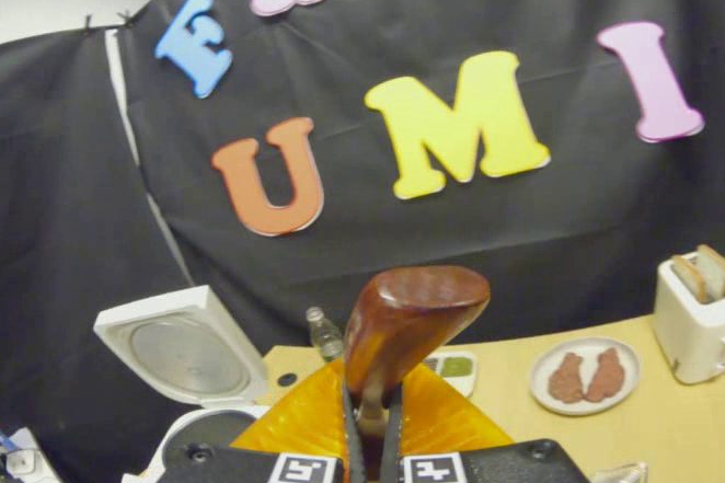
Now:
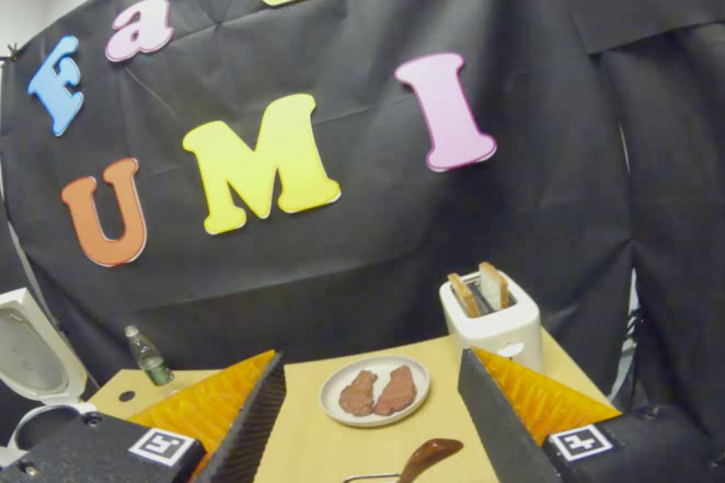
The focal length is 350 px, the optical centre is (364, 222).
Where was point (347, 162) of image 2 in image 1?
[555, 126]
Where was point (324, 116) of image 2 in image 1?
[529, 76]
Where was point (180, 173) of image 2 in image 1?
[363, 133]
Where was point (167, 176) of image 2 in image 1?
[347, 136]
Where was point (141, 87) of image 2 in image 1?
[306, 41]
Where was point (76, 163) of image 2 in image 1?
[229, 126]
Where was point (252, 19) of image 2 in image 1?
out of view
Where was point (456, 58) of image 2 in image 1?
[654, 27]
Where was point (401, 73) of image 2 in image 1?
[603, 38]
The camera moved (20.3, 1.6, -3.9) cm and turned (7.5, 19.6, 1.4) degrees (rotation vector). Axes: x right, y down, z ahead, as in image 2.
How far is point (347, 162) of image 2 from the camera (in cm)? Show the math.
Same point in image 1: (555, 126)
Lens distortion: too large to triangulate
Depth ≈ 79.5 cm
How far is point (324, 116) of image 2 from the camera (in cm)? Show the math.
Same point in image 1: (529, 76)
Lens distortion: too large to triangulate
Depth ≈ 78.8 cm
